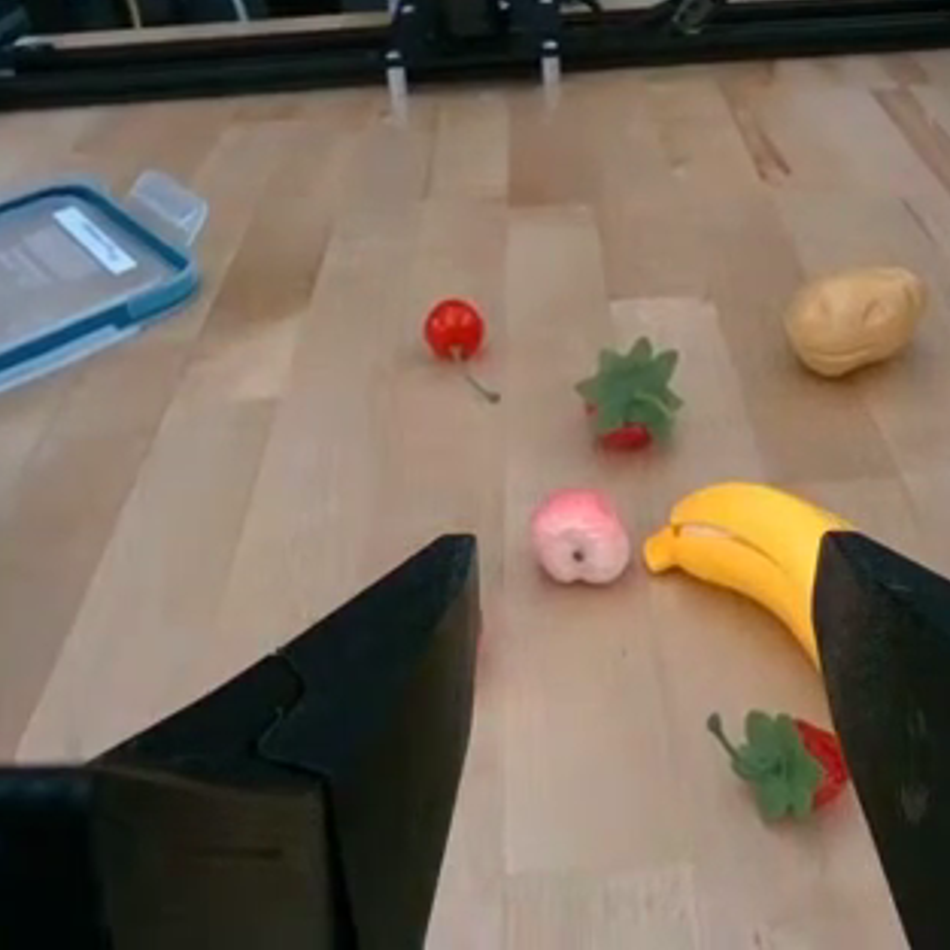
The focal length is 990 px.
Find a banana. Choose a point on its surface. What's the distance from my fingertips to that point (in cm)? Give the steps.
Where the fingertips would meet: at (649, 586), depth ~ 11.0 cm
Banana: at (742, 538), depth ~ 29.5 cm
Ahead = object depth - fingertip depth = 29.5 - 11.0 = 18.5 cm
Right of the fingertips ~ 4.5 cm
Down from the fingertips ~ 1.8 cm
Total distance = sqrt(ahead**2 + right**2 + down**2) = sqrt(18.5**2 + 4.5**2 + 1.8**2) = 19.1 cm
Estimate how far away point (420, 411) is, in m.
0.397
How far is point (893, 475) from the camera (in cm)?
35.1
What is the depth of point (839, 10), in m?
0.719
